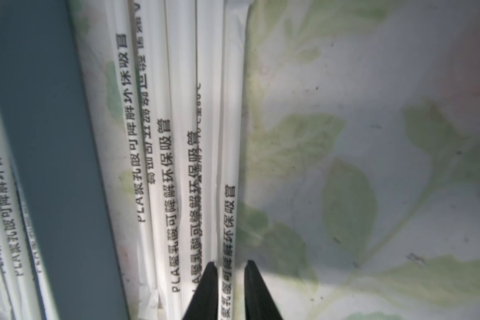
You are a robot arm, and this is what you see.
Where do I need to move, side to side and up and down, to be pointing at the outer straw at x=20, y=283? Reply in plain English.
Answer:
13.4cm left and 2.9cm down, roughly.
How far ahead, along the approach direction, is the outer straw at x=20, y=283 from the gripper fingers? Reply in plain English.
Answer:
Estimated 0.8cm.
